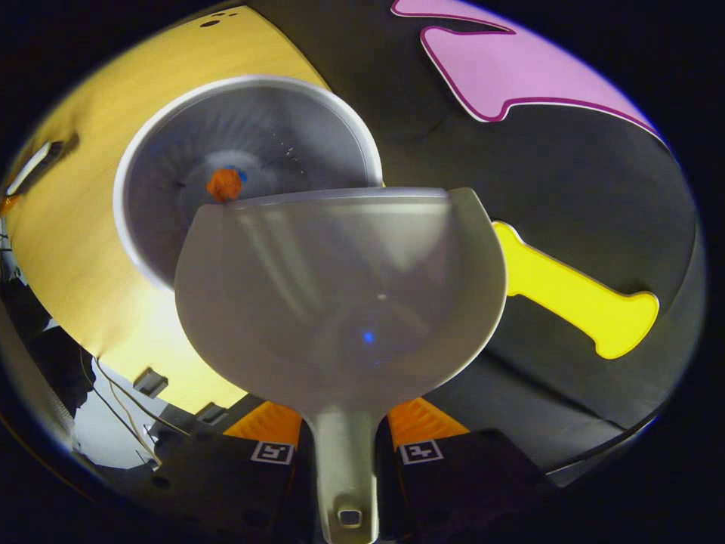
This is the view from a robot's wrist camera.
**Question:** How far into the scene is pixel (330, 417), counting from the camera?
**Answer:** Around 9.4 cm

**Question:** Depth of pixel (428, 450) from the viewer?
**Answer:** Around 6.2 cm

**Question:** Looking at this photo, what's the depth of pixel (362, 150)?
**Answer:** Around 19.5 cm

**Question:** Which has the larger distance to the camera, pixel (427, 431) or pixel (257, 381)?
**Answer:** Pixel (257, 381)

**Question:** Give me the range from the camera to pixel (379, 226).
**Answer:** Around 16.8 cm

**Question:** Could you estimate how far pixel (315, 219) is from the camera?
**Answer:** Around 16.6 cm

**Question:** Q: distance between pixel (257, 381) and pixel (330, 417)?
**Answer:** Around 4.6 cm

